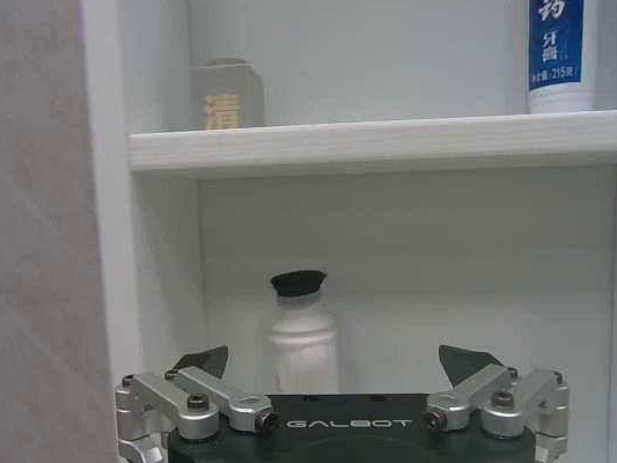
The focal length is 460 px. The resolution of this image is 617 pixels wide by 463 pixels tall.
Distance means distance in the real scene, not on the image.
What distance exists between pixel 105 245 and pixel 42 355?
18.0cm

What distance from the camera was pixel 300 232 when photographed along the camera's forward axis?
12.02 inches

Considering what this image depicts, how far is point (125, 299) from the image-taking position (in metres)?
0.218

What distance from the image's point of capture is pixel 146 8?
0.788 feet

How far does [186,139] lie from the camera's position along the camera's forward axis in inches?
8.74

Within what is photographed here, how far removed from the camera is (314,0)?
0.293 meters

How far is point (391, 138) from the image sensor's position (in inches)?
8.57

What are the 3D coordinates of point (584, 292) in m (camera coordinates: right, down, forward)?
(0.176, 0.039, 0.288)

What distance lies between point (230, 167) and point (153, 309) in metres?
0.084

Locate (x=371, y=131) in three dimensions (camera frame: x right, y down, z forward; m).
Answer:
(0.030, -0.047, 0.218)

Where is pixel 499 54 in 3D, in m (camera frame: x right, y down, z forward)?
(0.116, -0.107, 0.280)

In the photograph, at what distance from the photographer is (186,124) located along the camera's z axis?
280mm

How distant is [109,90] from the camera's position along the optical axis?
0.213 metres

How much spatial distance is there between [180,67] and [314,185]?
0.109 meters

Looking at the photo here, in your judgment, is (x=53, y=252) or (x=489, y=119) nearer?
(x=489, y=119)

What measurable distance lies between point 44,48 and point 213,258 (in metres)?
0.192

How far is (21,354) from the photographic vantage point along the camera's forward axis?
339 mm

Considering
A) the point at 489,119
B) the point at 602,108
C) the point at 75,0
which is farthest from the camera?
the point at 75,0

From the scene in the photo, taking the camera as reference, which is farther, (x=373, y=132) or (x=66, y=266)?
(x=66, y=266)

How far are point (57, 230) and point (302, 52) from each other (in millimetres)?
215

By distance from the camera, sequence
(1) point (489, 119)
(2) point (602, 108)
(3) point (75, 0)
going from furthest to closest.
(3) point (75, 0) → (2) point (602, 108) → (1) point (489, 119)

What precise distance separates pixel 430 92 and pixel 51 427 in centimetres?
36.3

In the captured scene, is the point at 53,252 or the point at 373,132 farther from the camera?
the point at 53,252
